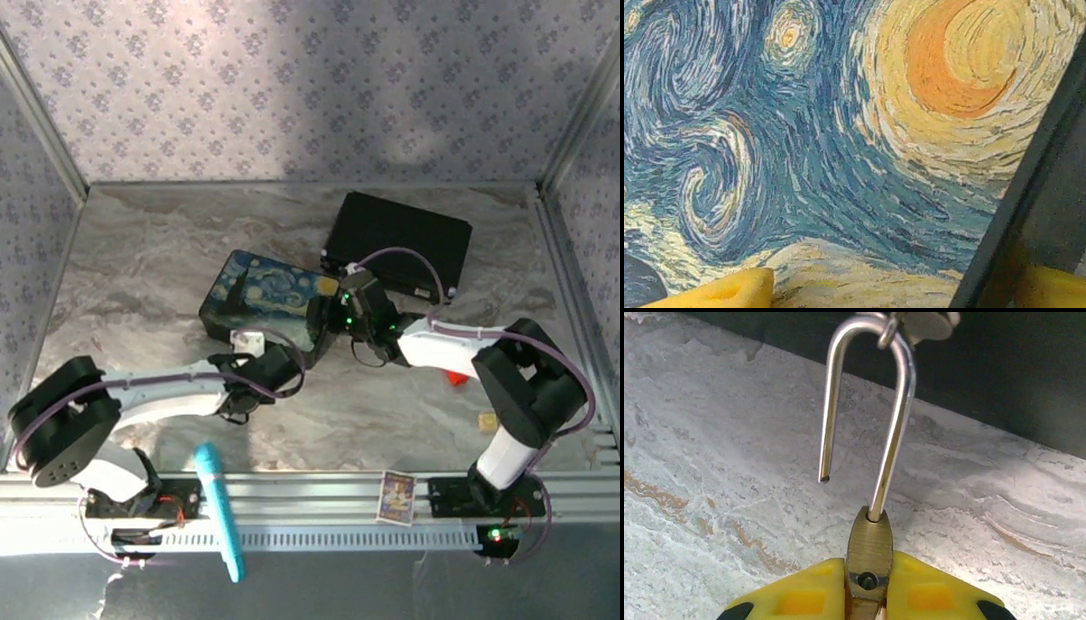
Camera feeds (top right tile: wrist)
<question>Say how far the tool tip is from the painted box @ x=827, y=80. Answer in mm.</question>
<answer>Estimated at 49 millimeters.</answer>
